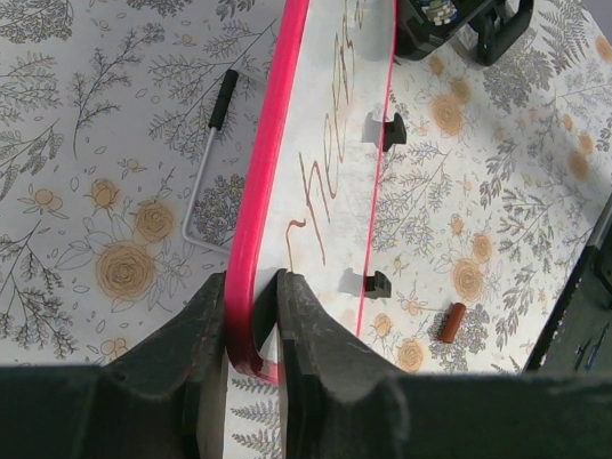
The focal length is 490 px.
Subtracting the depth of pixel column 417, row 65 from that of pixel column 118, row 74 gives -16.8 cm.
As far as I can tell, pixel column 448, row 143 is 51.8 cm from the camera.
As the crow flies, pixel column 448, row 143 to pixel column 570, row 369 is 27.5 cm.
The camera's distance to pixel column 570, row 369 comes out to 54.5 cm.
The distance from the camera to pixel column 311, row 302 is 11.3 cm.
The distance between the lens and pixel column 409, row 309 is 44.8 cm.
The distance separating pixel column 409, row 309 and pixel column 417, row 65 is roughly 25.3 cm.
